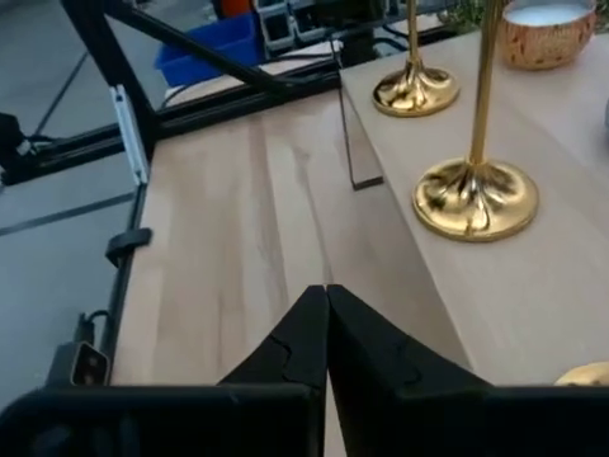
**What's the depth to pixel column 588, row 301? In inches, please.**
7.6 inches from the camera.

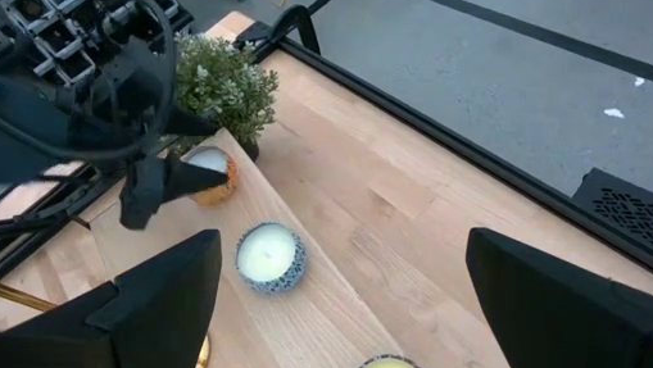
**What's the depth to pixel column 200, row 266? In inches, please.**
3.5 inches from the camera.

